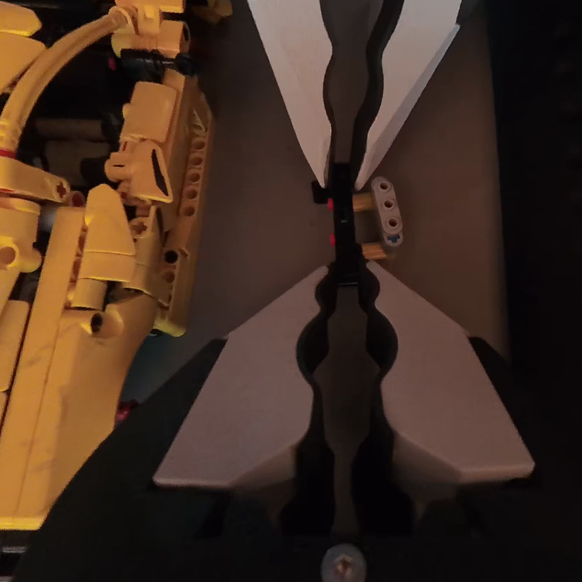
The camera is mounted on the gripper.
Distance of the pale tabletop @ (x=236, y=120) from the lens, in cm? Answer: 19.1 centimeters
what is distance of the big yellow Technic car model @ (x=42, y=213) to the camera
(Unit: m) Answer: 0.129 meters
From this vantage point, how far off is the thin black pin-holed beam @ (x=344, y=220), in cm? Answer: 15.0 centimeters
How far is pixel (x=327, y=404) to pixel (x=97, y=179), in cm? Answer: 11.2 centimeters
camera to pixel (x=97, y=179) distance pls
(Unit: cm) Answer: 14.2 centimeters
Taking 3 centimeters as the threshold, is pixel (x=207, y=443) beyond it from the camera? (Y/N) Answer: Y
